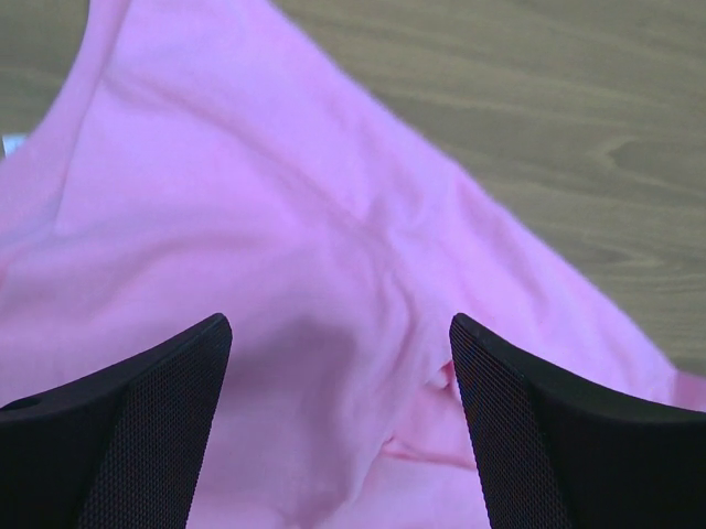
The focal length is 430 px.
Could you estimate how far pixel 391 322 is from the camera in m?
0.20

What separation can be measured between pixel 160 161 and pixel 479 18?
20.7 cm

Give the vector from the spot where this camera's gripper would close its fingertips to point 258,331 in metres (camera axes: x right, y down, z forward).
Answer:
(-0.037, 0.009, 0.043)

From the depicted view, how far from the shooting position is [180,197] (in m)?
0.19

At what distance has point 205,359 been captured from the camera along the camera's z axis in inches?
4.99

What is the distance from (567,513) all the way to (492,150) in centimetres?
22.2

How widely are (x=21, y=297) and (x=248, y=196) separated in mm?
100

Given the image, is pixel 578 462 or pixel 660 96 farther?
pixel 660 96

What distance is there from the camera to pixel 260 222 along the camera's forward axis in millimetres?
198

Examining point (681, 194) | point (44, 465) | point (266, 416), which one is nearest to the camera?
point (44, 465)

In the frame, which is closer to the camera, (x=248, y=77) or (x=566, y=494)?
(x=566, y=494)

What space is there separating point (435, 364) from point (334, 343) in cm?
4.9

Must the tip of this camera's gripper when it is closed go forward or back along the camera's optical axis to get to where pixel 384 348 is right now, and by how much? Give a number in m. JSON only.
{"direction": "forward", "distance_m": 0.052}

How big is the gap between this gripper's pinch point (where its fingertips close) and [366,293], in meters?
0.06

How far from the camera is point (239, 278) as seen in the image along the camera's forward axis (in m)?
0.19

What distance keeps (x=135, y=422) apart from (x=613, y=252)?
0.949ft

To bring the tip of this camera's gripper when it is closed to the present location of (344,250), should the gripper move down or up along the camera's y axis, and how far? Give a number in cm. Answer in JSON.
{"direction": "up", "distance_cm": 2.8}

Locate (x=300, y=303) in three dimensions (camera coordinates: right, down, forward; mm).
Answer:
(-25, 15, 196)

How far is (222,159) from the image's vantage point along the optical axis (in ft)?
0.66

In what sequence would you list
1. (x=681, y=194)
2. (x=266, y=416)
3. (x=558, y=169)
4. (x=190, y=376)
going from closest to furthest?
1. (x=190, y=376)
2. (x=266, y=416)
3. (x=558, y=169)
4. (x=681, y=194)

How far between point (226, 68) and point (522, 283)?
0.629ft

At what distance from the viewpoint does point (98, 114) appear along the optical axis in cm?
18.7

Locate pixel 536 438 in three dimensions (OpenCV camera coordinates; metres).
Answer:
(0.034, 0.032, 0.080)

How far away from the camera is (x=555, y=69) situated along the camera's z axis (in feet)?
0.91

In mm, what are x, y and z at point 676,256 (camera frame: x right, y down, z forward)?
(223, -9, 297)

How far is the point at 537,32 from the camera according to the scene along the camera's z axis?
0.907 feet
